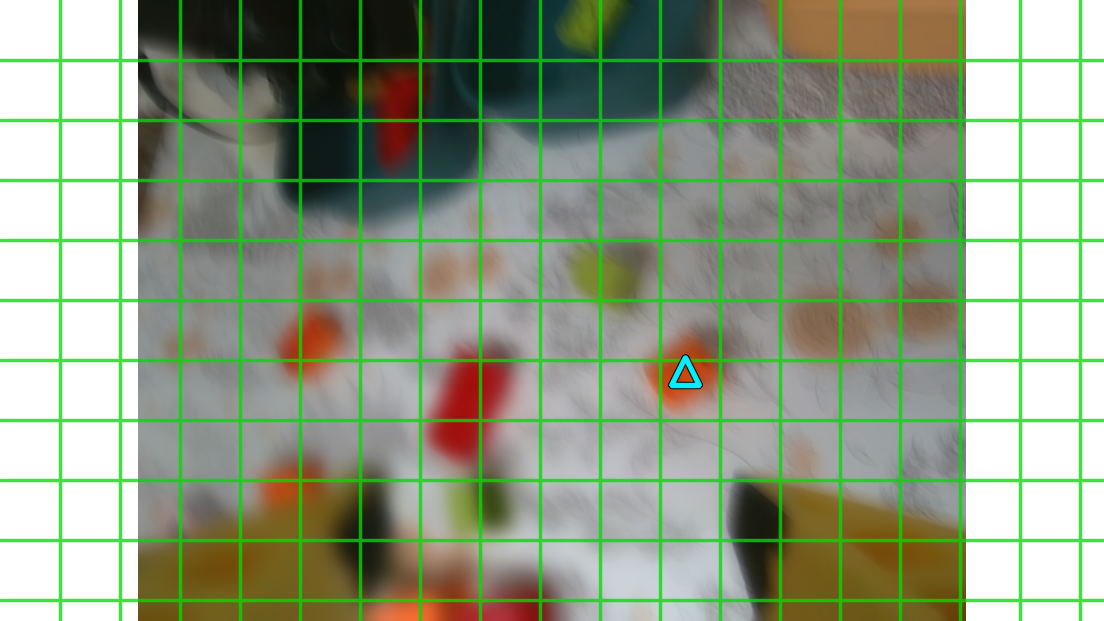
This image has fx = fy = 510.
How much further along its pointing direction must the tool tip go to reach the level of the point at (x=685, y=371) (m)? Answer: 0.143
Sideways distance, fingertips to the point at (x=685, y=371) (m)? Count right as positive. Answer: 0.064
